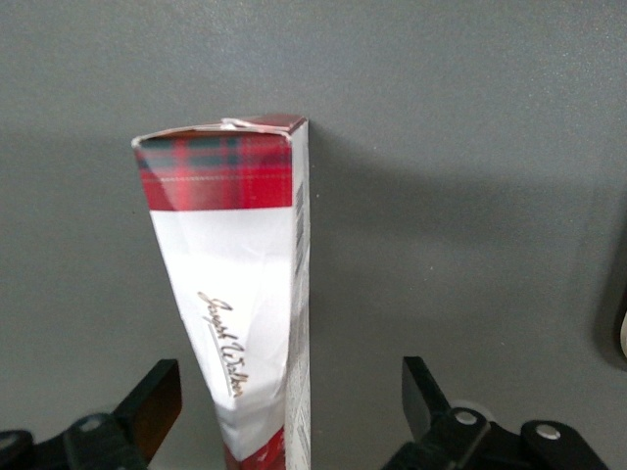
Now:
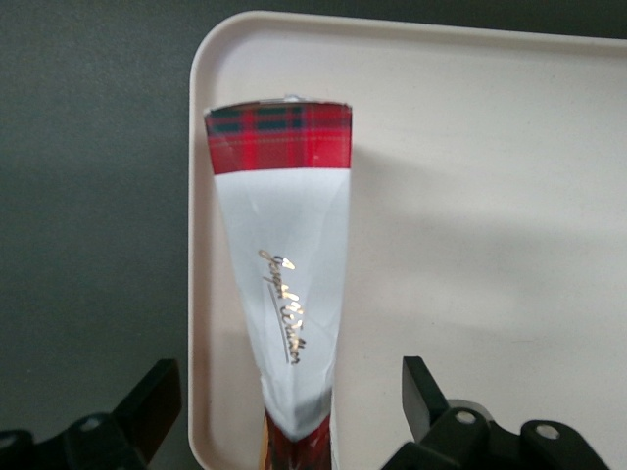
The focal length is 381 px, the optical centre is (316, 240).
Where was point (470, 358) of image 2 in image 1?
out of view
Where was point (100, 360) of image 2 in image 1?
[519, 255]
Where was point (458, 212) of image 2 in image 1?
out of view
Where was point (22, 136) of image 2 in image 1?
out of view
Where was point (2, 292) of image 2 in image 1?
[424, 176]
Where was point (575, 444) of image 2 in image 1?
on the gripper
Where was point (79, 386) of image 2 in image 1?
[488, 285]
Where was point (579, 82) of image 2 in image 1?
out of view
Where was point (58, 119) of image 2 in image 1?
out of view
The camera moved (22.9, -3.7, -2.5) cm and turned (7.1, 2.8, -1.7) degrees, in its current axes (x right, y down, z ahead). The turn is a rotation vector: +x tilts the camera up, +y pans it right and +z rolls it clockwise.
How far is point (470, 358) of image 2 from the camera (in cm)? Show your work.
Match in image 1: out of view, so can't triangulate
Estimated depth: about 22.3 cm
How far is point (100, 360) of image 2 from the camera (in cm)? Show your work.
Match in image 1: (519, 255)
Lens distortion: small
With the camera's turn undone = (519, 255) rotated by (-7.1, -2.8, 1.7) degrees = (497, 308)
Parallax in x = 497 - 100 = 397 px
Pixels from centre = 497 - 316 = 181 px
Depth = (focal length * move right - pixels from centre * move ahead) / parallax = (381 * 22.9 - 181 * (-2.5)) / 397 = (8724.9 - (-452.5)) / 397 = 9177.4 / 397 = 23.1 cm
